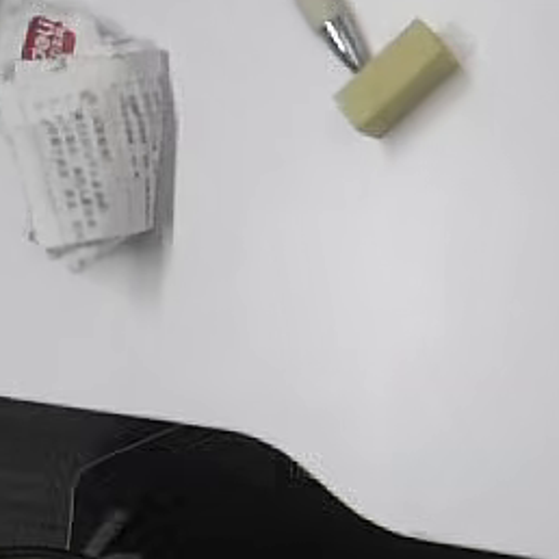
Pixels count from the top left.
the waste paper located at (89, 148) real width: 50 mm
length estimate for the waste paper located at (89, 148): 78 mm
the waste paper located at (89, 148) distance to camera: 296 mm
